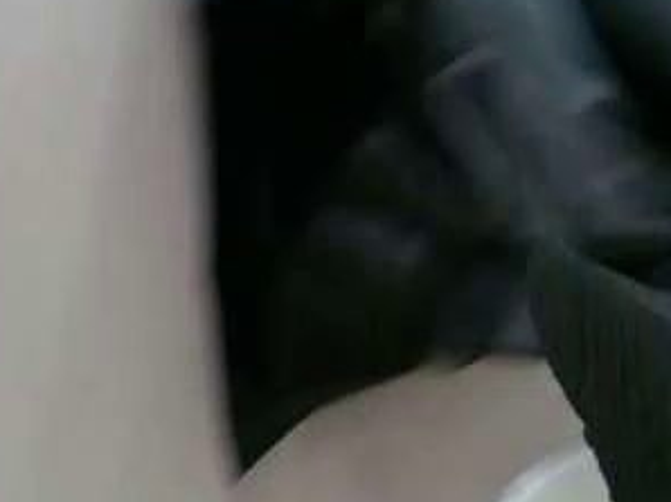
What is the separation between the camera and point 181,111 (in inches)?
17.94

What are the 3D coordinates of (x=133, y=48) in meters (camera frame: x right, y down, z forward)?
(-0.123, -0.093, 0.434)

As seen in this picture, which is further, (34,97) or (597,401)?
(34,97)

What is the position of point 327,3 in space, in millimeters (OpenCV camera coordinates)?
(-6, -104, 418)

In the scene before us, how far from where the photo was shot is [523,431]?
0.62 meters

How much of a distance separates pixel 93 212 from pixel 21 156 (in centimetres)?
5.2

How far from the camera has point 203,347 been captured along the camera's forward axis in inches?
19.50

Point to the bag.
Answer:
(455,100)

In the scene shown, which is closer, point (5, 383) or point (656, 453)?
point (656, 453)

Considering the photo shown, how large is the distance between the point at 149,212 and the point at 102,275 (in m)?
0.04

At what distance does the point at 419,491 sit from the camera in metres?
0.59

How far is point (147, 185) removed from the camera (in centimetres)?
45.5

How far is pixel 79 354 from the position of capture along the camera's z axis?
45.8cm

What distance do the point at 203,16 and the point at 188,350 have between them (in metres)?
0.18

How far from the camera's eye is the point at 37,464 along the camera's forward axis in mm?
460

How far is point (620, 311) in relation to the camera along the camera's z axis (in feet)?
0.36

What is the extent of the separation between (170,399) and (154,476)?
45 millimetres

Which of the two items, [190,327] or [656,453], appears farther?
[190,327]
